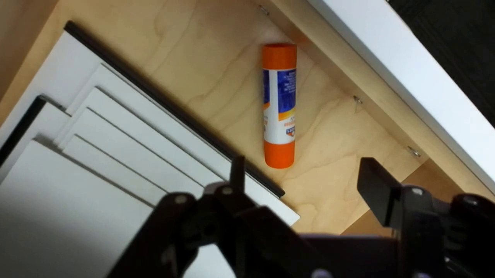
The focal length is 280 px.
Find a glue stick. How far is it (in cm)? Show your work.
Pixel: (279, 105)
Opposite edges: (278, 43), (278, 168)
Size in the image = 168 - 43 = 125 px
Physical size ~ 10.6 cm
Depth = focal length * physical size / size in the image = 280 * 10.6 / 125 = 23.7 cm
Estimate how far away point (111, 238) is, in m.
0.260
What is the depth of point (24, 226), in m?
0.244
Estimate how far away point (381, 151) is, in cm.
28.2
